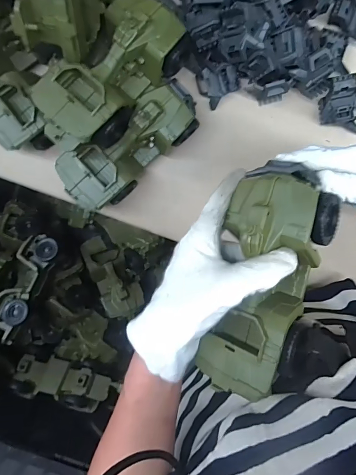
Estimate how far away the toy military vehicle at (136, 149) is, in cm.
45.6
